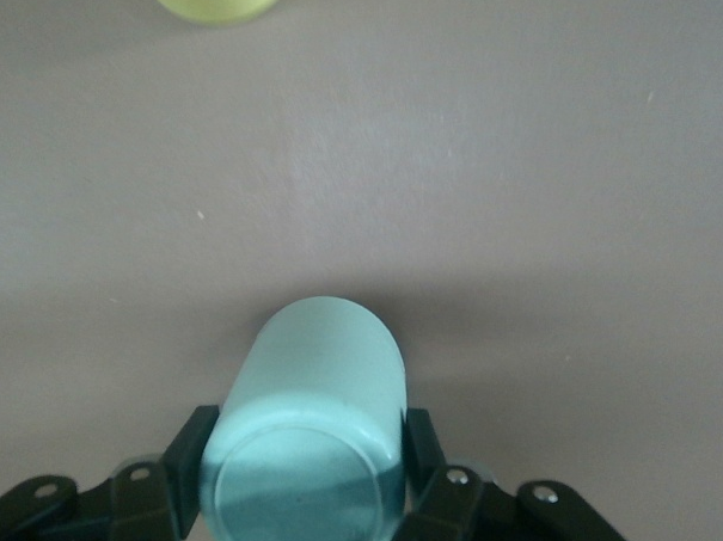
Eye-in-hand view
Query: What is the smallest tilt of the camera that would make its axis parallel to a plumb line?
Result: About 5°
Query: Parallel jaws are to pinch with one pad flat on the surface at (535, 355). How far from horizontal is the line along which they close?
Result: About 90°
